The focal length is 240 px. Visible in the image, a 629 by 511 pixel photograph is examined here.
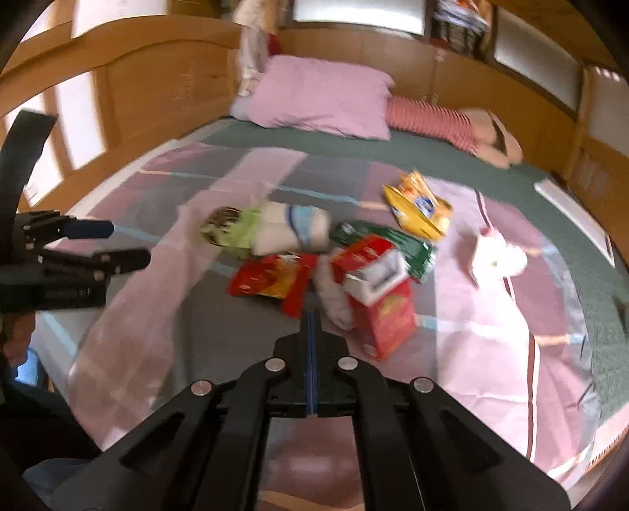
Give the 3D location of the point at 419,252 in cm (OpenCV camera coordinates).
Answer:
(13.2, -0.3, 27.7)

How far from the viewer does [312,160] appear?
1.730ft

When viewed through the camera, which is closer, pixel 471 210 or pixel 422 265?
pixel 422 265

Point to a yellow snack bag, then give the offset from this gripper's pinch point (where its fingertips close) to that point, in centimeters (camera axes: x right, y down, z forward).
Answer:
(420, 203), offset (16.4, -11.5, 20.7)

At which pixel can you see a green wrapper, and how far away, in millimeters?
(414, 250), 280 millimeters

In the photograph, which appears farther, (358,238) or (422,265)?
(358,238)

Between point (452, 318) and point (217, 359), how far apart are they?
0.849 feet

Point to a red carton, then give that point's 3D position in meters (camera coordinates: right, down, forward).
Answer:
(381, 298), at (0.052, 0.033, 0.175)

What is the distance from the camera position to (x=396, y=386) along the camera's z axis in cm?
7.3

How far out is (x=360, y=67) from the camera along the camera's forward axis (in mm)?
768

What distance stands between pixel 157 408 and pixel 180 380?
39mm

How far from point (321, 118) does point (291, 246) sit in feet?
1.929

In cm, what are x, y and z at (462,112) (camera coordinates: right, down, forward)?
(68.0, -64.8, 79.6)

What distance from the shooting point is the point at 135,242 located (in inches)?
12.15

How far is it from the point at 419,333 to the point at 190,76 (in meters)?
0.914

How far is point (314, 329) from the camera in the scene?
0.103 metres

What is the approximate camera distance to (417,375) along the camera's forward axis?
195mm

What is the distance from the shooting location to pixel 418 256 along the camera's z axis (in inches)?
10.90

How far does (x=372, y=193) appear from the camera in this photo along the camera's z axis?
42.9 cm

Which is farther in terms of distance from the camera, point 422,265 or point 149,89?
point 149,89
